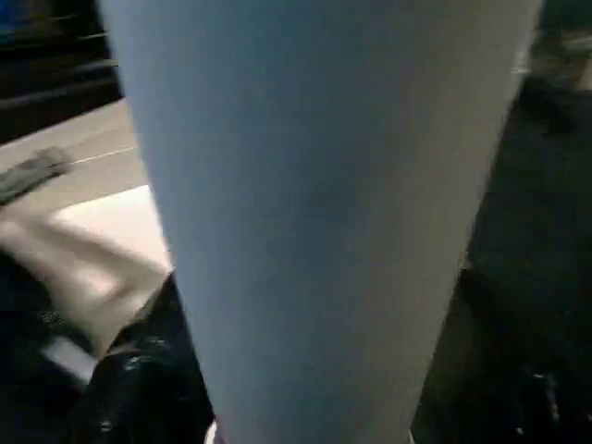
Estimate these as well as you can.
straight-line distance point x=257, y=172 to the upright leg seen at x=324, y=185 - 0.8 cm
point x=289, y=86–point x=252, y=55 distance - 0.5 cm
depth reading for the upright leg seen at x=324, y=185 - 4.2 cm
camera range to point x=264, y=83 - 3.8 cm
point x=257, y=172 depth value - 4.2 cm
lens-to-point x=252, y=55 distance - 3.7 cm
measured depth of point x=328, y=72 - 3.6 cm
